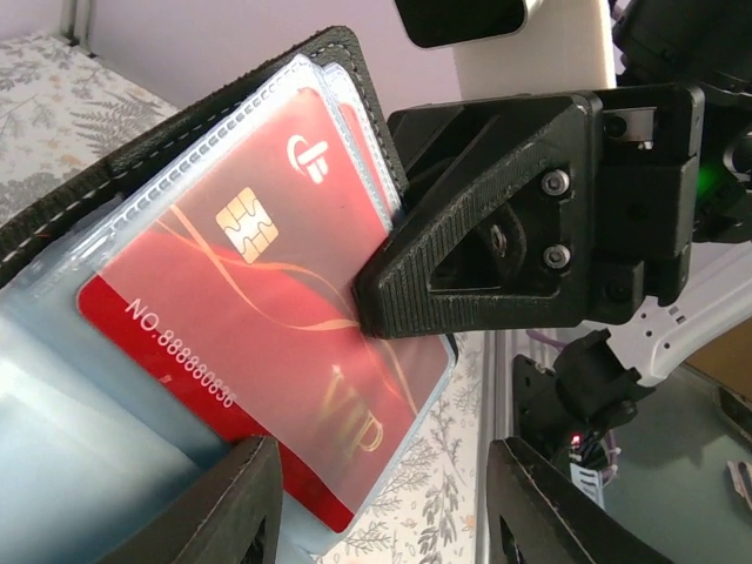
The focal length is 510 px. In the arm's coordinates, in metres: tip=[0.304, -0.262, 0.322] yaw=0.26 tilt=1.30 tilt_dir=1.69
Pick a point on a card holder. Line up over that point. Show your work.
Card holder: pixel (53, 295)
Where the gripper would land: (333, 515)
Offset right in the picture ~ -0.059 m
Offset up in the picture ~ 0.000 m
Picture right, in the arm's axes = (cos(yaw), sin(yaw)) = (cos(0.26), sin(0.26)) = (0.966, 0.257)
Picture up, in the arm's axes = (-sin(yaw), cos(yaw)) = (-0.257, 0.966)
Move = offset right * picture right + offset up * picture up = -0.059 * (0.966, 0.257) + 0.000 * (-0.257, 0.966) = (-0.057, -0.015) m
New position = tip + move = (0.304, -0.262) + (-0.057, -0.015) = (0.247, -0.277) m
Length of the move = sqrt((-0.057)**2 + (-0.015)**2) = 0.059 m
Lined up before the move (within 0.02 m)? 0.059 >= 0.02, so no
